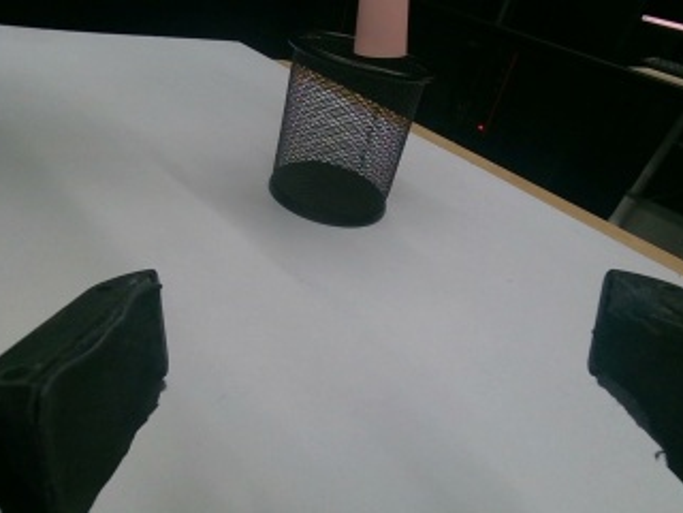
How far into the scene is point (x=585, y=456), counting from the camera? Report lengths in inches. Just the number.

7.4

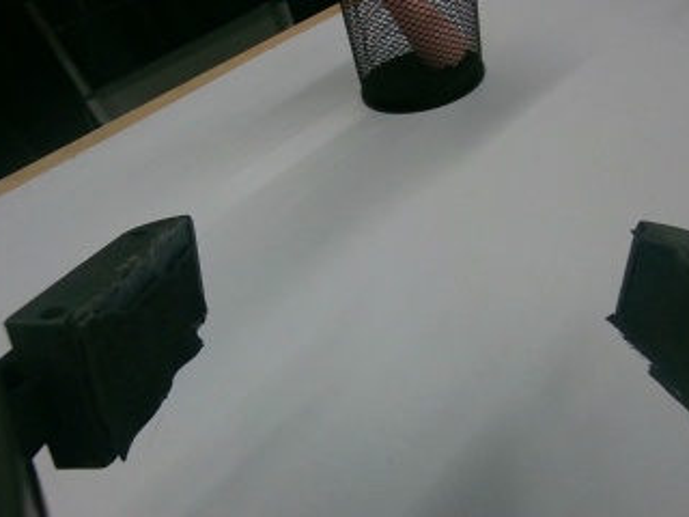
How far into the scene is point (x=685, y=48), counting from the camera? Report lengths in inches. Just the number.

10.2

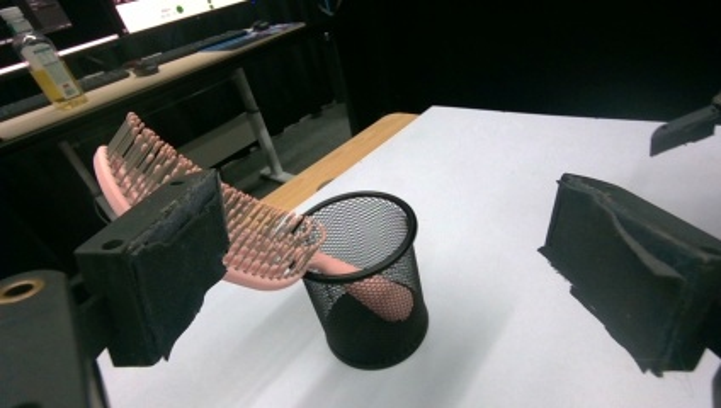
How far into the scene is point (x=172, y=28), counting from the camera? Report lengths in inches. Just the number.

58.7

